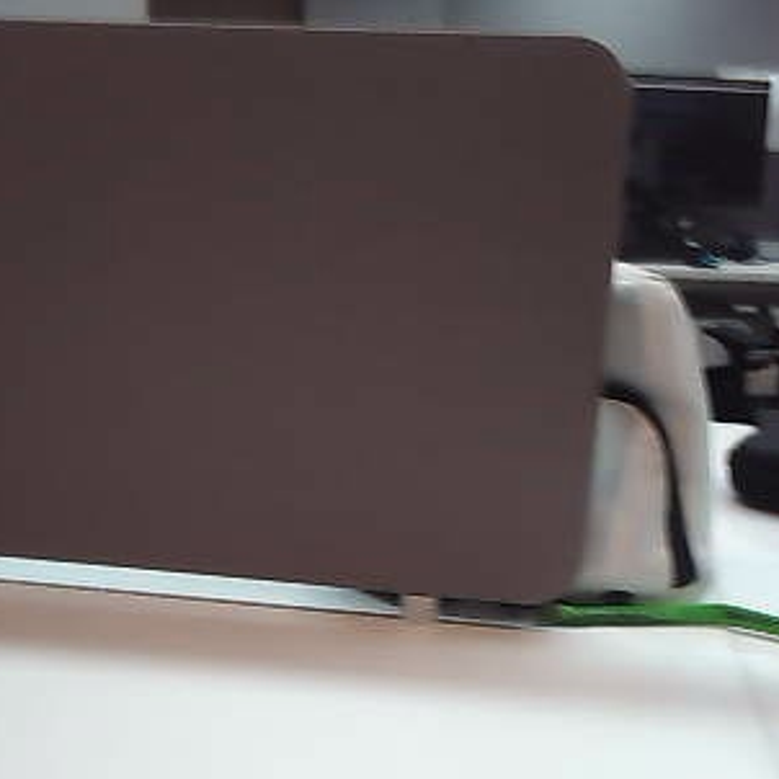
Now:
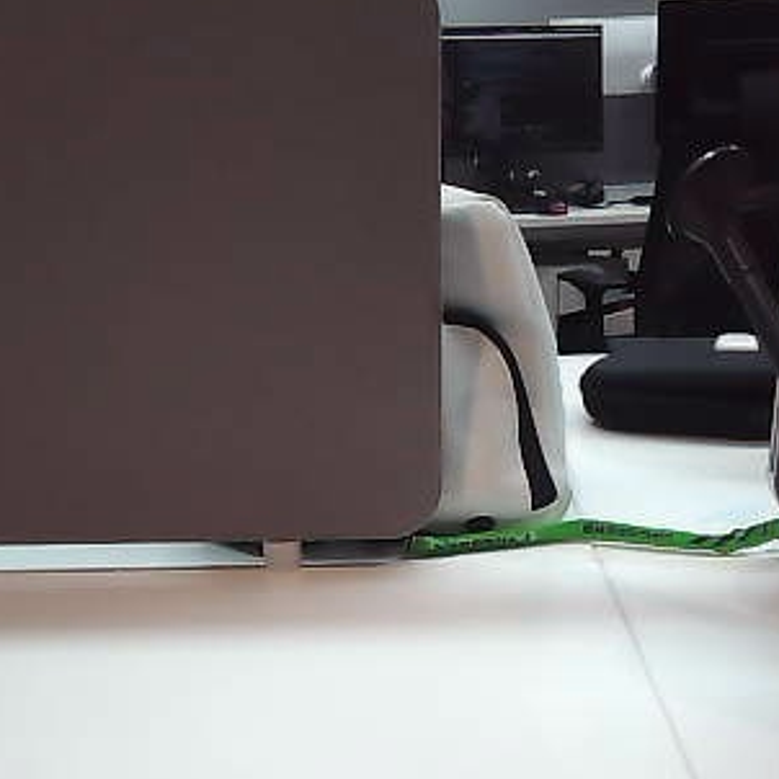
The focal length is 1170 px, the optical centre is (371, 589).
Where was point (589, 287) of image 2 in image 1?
[734, 344]
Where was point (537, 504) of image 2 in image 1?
[677, 583]
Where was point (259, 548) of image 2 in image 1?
[396, 598]
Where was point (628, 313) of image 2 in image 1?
[771, 371]
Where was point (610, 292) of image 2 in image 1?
[755, 351]
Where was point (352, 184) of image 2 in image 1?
[533, 259]
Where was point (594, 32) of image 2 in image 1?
[762, 88]
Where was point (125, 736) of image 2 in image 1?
[262, 778]
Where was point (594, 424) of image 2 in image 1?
[738, 500]
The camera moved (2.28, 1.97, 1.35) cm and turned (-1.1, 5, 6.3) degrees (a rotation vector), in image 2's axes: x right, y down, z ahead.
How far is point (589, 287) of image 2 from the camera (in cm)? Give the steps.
Same point in image 1: (734, 344)
Lens distortion: small
Corrected for the turn = (734, 344) rotated by (1.1, -5, -6.3) degrees = (597, 294)
Disparity in x = 597 - 589 = 8 px, too small to triangulate
Depth ≈ 346.6 cm
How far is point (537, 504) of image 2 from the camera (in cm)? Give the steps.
Same point in image 1: (677, 583)
Lens distortion: small
Corrected for the turn = (677, 583) rotated by (1.1, -5, -6.3) degrees = (567, 533)
Disparity in x = 567 - 537 = 30 px
Pixels from centre = 567 - 371 = 196 px
Depth = (focal length · move right - pixels from centre · move ahead) / disparity = (1170 · 2.28 - 196 · 1.35) / 30 = (2667.6 - 264.6) / 30 = 2403 / 30 = 80.1 cm
